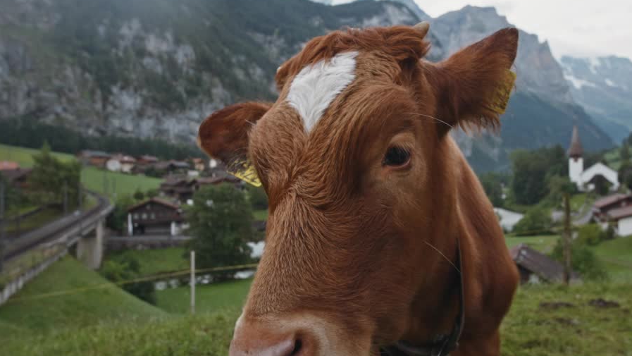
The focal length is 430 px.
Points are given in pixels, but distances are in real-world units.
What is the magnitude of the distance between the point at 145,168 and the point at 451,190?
4173cm

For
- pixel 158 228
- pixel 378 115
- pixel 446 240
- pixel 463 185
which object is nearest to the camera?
pixel 378 115

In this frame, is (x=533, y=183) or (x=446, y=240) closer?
(x=446, y=240)

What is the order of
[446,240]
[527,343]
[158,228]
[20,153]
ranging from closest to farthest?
[446,240] < [527,343] < [158,228] < [20,153]

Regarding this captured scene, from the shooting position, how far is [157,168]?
129ft

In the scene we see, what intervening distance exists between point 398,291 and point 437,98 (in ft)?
2.84

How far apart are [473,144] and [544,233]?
1687 inches

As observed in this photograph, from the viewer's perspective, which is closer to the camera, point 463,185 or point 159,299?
point 463,185

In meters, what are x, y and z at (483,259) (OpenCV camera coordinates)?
(1.07, 0.52, 2.65)

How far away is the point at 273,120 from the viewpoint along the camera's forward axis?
161 cm

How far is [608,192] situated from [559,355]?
204 ft

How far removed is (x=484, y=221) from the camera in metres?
2.85

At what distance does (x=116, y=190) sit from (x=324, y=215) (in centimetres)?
4676

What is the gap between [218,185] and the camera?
27158 mm

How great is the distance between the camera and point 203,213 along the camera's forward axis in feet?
90.2

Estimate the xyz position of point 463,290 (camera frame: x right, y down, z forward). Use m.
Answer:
(0.77, 0.59, 2.18)

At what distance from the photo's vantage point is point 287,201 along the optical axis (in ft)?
4.75

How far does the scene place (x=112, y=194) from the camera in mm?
45023

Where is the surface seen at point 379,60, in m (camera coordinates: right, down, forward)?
(0.26, -0.47, 1.70)

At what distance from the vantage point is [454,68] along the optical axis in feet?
6.39

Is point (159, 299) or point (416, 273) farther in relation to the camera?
point (159, 299)

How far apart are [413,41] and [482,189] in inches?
80.6

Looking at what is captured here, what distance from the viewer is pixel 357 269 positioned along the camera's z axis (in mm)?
1422
